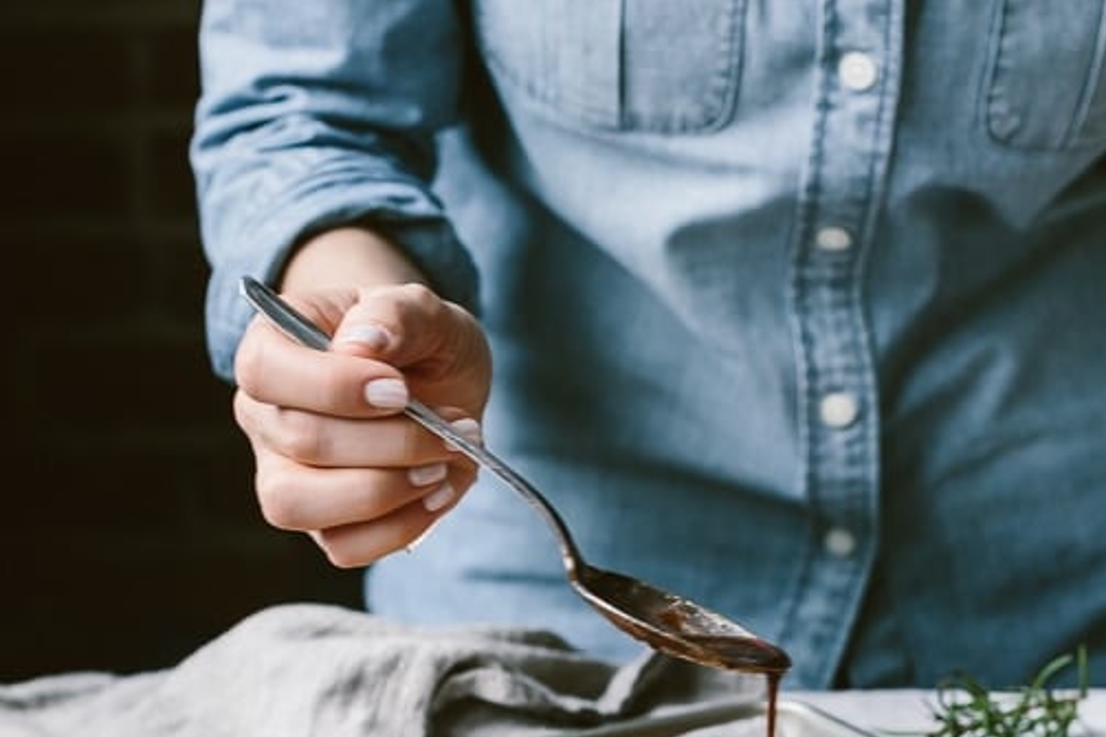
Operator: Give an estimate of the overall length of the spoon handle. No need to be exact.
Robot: approximately 12 centimetres
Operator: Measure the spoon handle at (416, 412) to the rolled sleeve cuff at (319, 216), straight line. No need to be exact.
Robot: approximately 14 centimetres
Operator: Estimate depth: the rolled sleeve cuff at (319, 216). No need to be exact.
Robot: approximately 108 centimetres
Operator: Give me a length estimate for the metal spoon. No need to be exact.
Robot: approximately 19 centimetres
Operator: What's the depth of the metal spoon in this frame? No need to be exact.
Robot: approximately 101 centimetres
